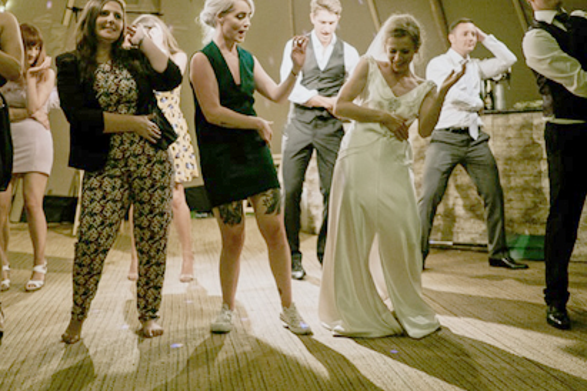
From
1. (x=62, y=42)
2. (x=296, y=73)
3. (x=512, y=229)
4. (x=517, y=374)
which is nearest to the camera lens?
(x=517, y=374)

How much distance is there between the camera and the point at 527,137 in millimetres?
3509

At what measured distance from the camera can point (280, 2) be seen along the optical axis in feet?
18.2

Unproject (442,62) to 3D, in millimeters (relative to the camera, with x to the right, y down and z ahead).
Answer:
(933, -849, 3215)

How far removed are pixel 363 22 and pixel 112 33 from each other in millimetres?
4280

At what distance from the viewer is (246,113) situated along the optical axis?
1.96m

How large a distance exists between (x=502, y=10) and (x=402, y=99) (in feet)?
12.0

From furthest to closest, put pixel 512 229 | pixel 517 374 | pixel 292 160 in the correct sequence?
pixel 512 229, pixel 292 160, pixel 517 374

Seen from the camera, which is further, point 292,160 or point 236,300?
point 292,160

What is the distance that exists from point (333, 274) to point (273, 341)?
36cm

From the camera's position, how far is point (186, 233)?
9.70ft

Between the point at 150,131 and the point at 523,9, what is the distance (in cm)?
448

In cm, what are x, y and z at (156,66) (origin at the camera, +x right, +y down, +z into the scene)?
(-52, -49, 183)

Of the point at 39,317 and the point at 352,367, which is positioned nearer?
the point at 352,367

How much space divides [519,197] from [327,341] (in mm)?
2229

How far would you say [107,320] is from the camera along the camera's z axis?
2162 millimetres

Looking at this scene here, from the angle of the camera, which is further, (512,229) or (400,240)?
(512,229)

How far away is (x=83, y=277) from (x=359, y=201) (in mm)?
1106

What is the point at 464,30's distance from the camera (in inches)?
120

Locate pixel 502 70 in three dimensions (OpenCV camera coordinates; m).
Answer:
(1.37, -0.83, 3.39)

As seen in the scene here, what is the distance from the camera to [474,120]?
3162 millimetres

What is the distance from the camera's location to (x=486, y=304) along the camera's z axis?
8.09 feet

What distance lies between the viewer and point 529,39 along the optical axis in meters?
2.13
